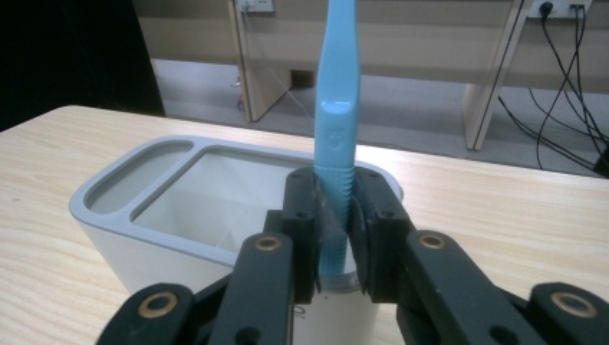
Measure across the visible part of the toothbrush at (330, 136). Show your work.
Actual size: about 1.2 cm
Edge pixels: (314, 136), (354, 137)
Size in the image = sqrt((354 - 314)^2 + (137 - 136)^2) = 40 px
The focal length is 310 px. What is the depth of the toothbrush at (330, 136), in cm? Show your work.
Distance = focal length * actual size / size in the image = 310 * 1.2 / 40 = 9.3 cm
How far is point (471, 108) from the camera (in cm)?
152.3
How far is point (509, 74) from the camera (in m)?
1.217
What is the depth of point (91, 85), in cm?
128.3
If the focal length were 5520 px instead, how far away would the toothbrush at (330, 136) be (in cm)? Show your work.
Distance = focal length * actual size / size in the image = 5520 * 1.2 / 40 = 165.6 cm
